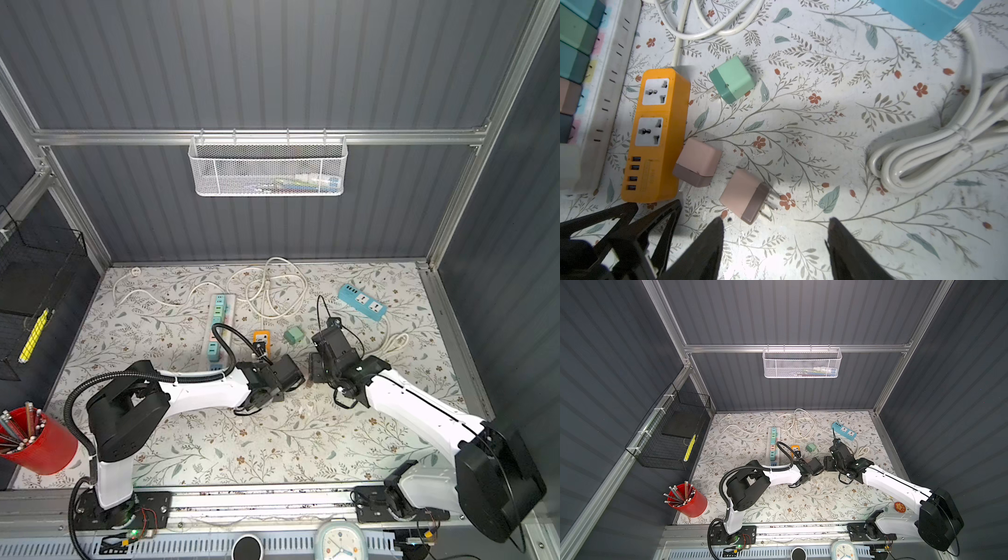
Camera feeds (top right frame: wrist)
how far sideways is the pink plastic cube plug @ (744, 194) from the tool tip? Measured left/right from the fingertips, the pink plastic cube plug @ (744, 194) sits 0.037 m left.
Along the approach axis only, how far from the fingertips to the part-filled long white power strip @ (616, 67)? Looking down the gripper's axis, the fingertips are behind the part-filled long white power strip @ (616, 67) by 0.193 m.
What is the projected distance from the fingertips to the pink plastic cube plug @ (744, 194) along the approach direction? The forward distance from the fingertips along the gripper's axis to the pink plastic cube plug @ (744, 194) is 0.066 m.
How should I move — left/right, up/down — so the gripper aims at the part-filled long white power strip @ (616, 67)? The in-plane displacement between the gripper axis and the part-filled long white power strip @ (616, 67) amounts to 0.247 m left and 0.070 m up.
